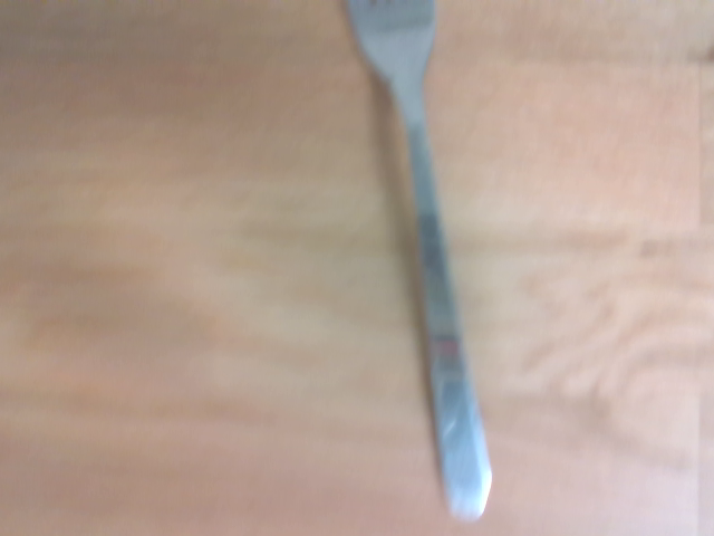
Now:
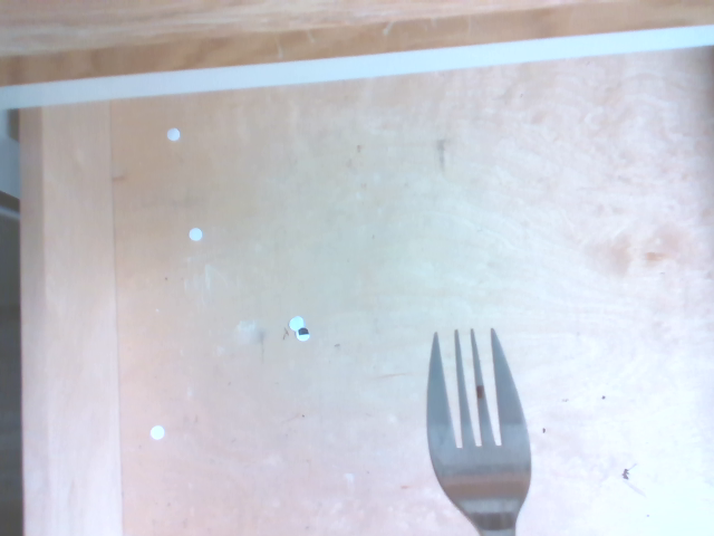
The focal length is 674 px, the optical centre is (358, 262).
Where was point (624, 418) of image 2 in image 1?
out of view
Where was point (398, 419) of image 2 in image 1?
out of view
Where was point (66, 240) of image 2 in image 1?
out of view
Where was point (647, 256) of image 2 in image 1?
out of view
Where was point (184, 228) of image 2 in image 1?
out of view
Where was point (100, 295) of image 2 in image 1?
out of view
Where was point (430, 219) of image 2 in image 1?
out of view
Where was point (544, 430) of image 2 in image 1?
out of view
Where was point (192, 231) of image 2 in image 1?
out of view
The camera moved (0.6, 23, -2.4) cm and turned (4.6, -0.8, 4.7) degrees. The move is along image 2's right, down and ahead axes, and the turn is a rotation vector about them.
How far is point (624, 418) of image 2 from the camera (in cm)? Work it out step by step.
Match in image 1: out of view, so can't triangulate
Estimated depth ≈ 39.8 cm
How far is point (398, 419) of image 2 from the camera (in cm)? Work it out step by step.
Match in image 1: out of view, so can't triangulate
Estimated depth ≈ 40.1 cm
